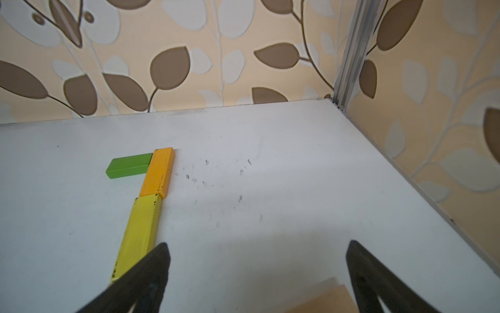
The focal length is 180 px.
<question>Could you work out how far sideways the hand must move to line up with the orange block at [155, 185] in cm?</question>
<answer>Left 13.6 centimeters.</answer>
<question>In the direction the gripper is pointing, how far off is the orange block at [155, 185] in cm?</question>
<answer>Roughly 13.4 centimeters.</answer>
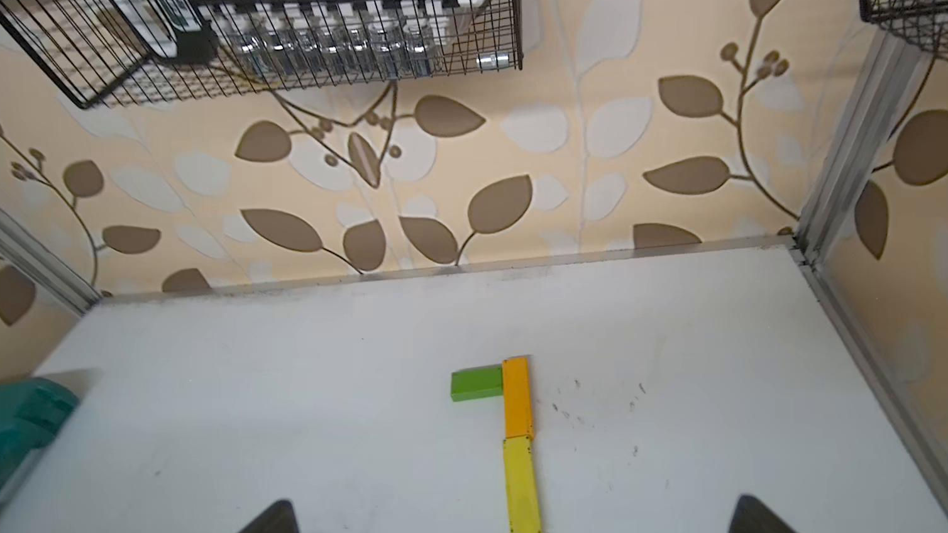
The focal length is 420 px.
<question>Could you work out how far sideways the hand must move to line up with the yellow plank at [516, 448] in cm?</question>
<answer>Right 1.4 centimeters.</answer>
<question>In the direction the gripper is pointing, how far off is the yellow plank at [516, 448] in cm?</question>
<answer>Roughly 25.5 centimeters.</answer>
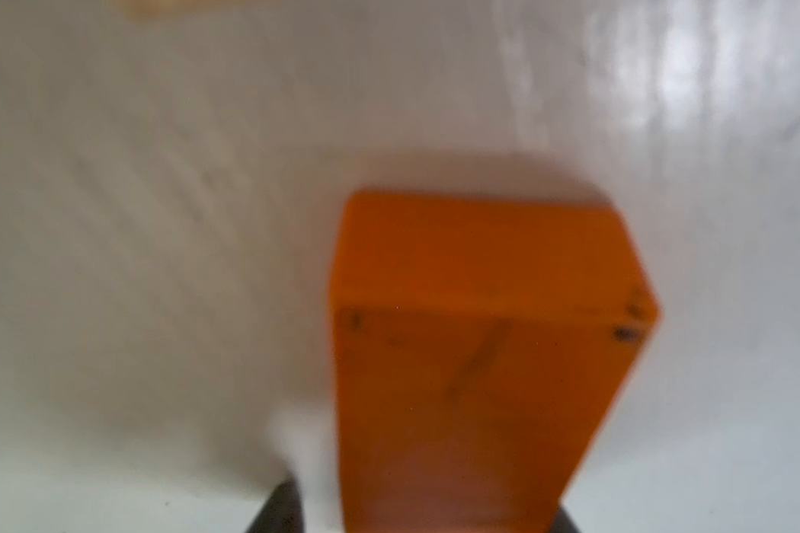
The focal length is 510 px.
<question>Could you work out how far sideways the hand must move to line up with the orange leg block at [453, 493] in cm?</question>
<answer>Right 0.5 centimeters.</answer>
